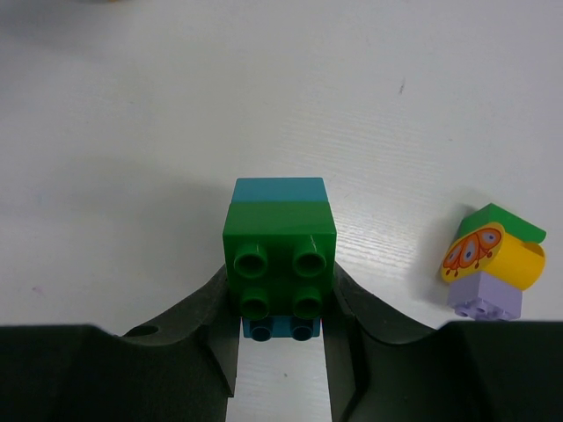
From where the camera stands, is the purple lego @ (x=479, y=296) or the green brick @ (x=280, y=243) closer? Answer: the green brick
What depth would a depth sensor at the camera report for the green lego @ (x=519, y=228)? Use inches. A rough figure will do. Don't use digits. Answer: nine inches
